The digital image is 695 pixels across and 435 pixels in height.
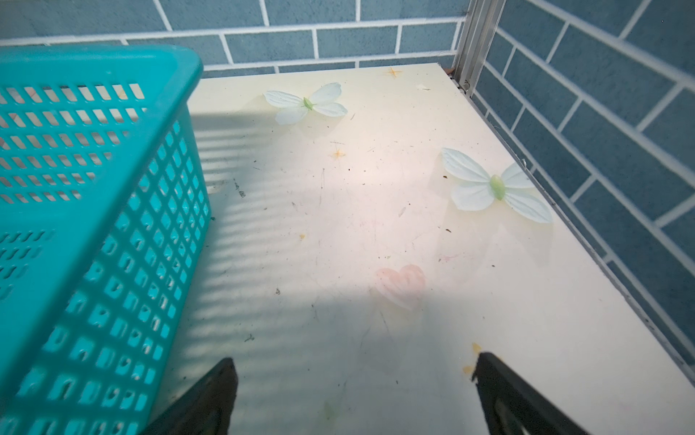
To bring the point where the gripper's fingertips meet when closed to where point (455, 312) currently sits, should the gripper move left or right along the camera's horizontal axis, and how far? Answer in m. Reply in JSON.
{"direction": "right", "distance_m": 0.069}

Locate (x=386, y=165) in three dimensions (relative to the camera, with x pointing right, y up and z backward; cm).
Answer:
(3.6, 5.6, -24.7)

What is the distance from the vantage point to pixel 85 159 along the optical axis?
0.183 meters

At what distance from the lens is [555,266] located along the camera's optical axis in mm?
185

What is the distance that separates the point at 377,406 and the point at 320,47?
0.405 metres

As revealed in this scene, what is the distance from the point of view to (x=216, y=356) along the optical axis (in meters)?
0.147

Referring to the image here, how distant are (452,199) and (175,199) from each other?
0.211 m

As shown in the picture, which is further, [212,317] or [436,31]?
[436,31]

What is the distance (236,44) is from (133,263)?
1.118 feet

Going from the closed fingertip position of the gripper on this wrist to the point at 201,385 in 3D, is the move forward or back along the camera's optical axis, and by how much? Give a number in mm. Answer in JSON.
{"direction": "back", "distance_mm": 18}

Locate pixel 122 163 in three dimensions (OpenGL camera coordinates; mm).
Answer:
(-84, 21, -89)

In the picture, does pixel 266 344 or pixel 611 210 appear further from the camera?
pixel 611 210

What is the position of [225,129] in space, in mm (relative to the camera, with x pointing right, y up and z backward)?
(-145, 104, -282)

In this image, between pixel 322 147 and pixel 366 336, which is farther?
pixel 322 147

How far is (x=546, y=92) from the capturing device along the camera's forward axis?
0.912 feet

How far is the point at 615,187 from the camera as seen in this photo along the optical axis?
22.3cm

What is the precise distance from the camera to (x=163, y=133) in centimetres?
10.6

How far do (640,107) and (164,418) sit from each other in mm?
343

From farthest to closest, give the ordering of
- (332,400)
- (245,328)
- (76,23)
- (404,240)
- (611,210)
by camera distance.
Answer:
(76,23) > (611,210) > (404,240) > (245,328) > (332,400)

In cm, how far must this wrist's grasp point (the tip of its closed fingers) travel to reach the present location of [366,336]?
6.2

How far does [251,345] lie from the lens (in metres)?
0.151

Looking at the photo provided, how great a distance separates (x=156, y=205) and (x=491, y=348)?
207 millimetres

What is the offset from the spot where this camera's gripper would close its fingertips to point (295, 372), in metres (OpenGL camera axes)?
(-0.033, -0.029, -0.047)

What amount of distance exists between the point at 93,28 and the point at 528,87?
1.790 feet

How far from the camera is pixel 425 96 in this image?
0.325 meters

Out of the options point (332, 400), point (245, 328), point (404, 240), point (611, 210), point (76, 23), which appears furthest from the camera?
point (76, 23)

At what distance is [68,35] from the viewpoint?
12.10 inches
